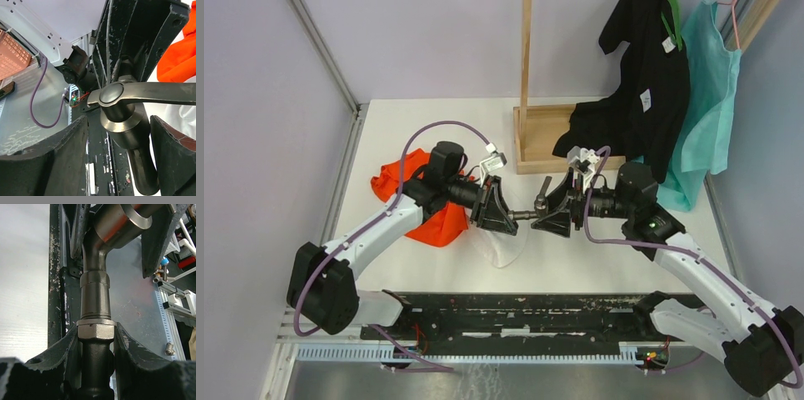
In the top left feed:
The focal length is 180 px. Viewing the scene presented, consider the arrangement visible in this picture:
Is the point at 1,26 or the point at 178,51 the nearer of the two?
the point at 178,51

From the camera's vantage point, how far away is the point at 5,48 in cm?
80.2

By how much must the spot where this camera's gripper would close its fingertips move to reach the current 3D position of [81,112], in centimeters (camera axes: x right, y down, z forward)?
(-6.7, 2.9, 40.4)

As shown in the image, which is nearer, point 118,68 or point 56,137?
point 56,137

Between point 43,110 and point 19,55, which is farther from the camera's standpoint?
point 19,55

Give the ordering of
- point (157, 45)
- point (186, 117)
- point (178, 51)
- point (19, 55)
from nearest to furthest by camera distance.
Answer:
point (157, 45)
point (186, 117)
point (178, 51)
point (19, 55)

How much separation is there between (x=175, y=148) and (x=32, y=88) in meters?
0.764

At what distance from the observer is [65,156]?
9.0 centimetres

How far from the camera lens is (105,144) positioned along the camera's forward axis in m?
0.455

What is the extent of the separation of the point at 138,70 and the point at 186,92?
0.107 meters

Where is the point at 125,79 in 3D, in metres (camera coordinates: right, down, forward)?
(0.028, -0.019, 0.175)

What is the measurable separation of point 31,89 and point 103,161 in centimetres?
48.4

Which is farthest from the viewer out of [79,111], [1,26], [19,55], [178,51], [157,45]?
[19,55]

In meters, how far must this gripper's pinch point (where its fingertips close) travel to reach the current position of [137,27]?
0.097

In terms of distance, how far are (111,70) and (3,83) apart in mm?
887

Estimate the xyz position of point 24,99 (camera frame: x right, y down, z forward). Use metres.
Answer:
(-0.294, 0.006, 0.754)

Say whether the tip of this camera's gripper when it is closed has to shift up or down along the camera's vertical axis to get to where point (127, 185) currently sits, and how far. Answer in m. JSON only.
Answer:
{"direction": "down", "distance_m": 0.175}

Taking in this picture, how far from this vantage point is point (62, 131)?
0.110 meters

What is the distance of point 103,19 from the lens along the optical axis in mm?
184

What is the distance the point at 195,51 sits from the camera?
42.0 centimetres

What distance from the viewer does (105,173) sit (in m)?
0.414

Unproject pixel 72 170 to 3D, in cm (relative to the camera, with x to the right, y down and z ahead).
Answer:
(-1.4, 4.1, 10.2)

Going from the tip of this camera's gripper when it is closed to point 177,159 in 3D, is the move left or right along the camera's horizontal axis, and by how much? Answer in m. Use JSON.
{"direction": "right", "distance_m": 0.017}

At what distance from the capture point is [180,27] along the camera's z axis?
6.20 inches

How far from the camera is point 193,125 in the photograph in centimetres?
32.6

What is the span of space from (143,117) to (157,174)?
0.137 feet

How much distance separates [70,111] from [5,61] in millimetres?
466
